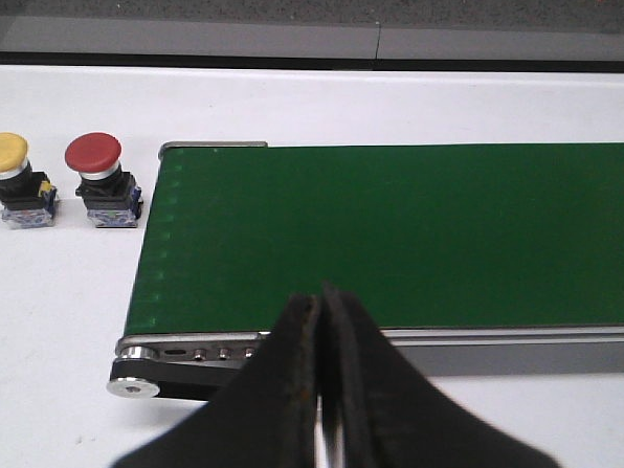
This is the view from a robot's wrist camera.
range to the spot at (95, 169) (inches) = 14.2
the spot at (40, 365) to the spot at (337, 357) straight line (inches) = 12.7
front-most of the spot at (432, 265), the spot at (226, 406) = spot at (226, 406)
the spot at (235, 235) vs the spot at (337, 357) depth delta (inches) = 9.4
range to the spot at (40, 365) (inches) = 13.8
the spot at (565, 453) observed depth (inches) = 12.7
